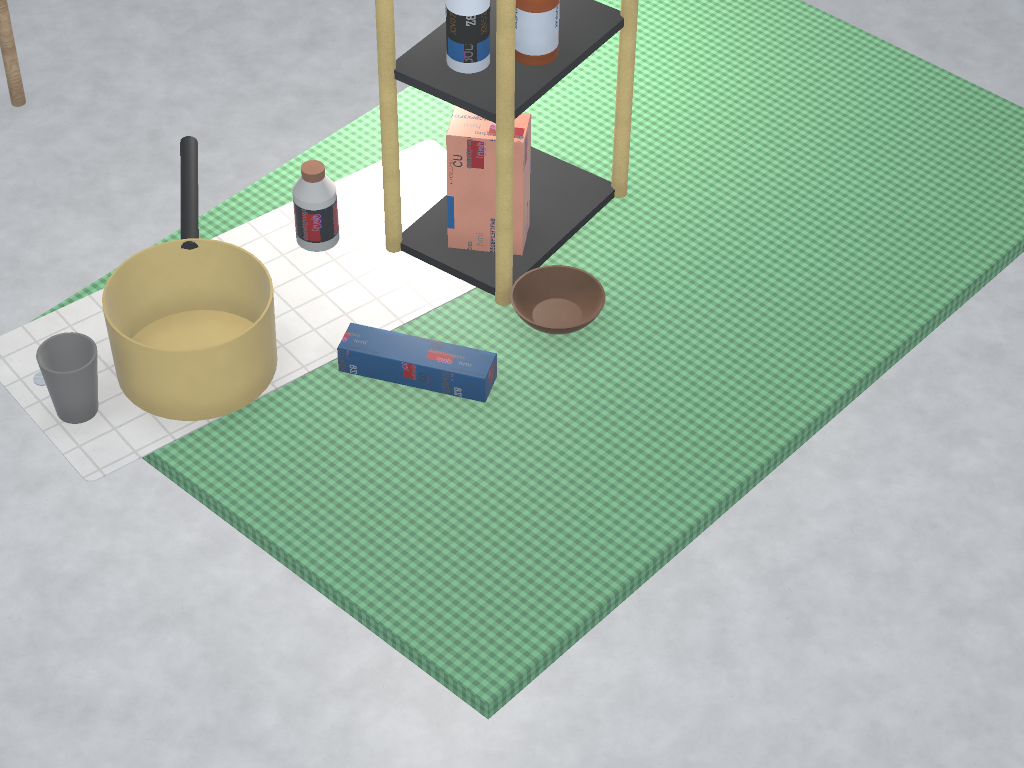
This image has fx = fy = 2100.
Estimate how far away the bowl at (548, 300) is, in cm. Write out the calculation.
Physical size ≈ 11.5 cm
Edges: (511, 300), (604, 300)
Apparent size = 604 - 511 = 93 px
Distance from the camera = focal length * physical size / apparent size = 2100 * 11.5 / 93 = 259.7 cm
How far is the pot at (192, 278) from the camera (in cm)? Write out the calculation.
Physical size ≈ 19.4 cm
Edges: (102, 297), (262, 264)
Apparent size = sqrt((262 - 102)^2 + (297 - 264)^2) = 163 px
Distance from the camera = focal length * physical size / apparent size = 2100 * 19.4 / 163 = 249.9 cm
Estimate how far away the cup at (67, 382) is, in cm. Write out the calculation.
Physical size ≈ 10.6 cm
Edges: (67, 332), (67, 422)
Apparent size = 422 - 332 = 90 px
Distance from the camera = focal length * physical size / apparent size = 2100 * 10.6 / 90 = 247.3 cm
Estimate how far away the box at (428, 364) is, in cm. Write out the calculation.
Physical size ≈ 19.3 cm
Edges: (339, 345), (495, 379)
Apparent size = sqrt((495 - 339)^2 + (379 - 345)^2) = 160 px
Distance from the camera = focal length * physical size / apparent size = 2100 * 19.3 / 160 = 253.3 cm
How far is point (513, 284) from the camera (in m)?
2.647
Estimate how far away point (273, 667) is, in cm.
304.1
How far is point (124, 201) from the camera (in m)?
3.796
